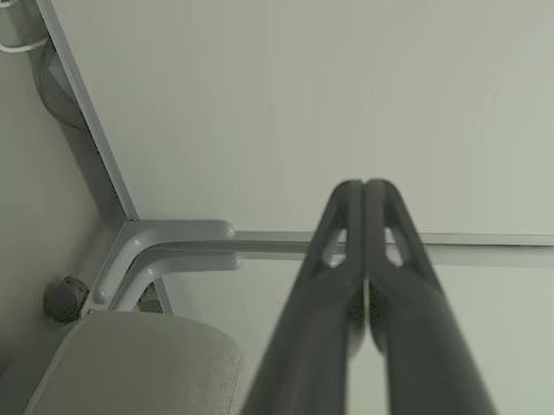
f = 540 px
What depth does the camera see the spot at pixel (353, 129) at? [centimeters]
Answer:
That's 77.3 centimeters.
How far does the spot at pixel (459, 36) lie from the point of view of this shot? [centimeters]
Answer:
About 63.9 centimeters.
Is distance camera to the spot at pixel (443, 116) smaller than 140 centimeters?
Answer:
Yes
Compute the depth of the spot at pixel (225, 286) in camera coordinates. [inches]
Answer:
Roughly 42.9 inches.
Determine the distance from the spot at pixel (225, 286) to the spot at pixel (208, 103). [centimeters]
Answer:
Straight line: 42.3 centimeters.
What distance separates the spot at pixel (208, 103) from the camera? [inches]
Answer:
It's roughly 31.2 inches from the lens.
